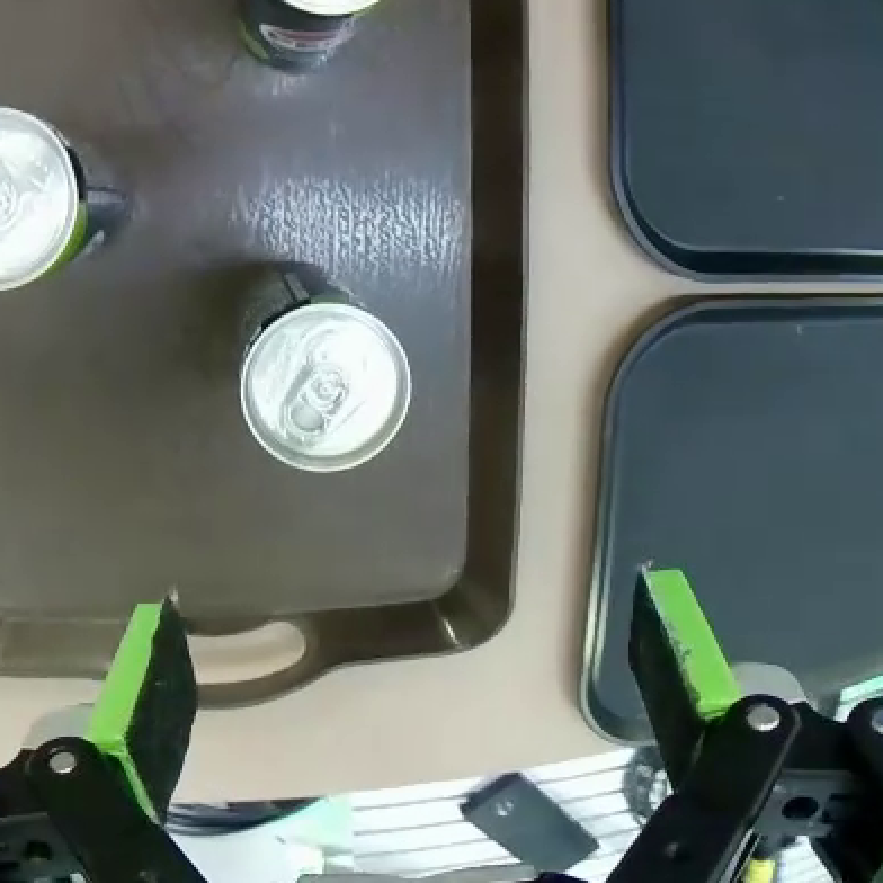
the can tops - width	5.2cm
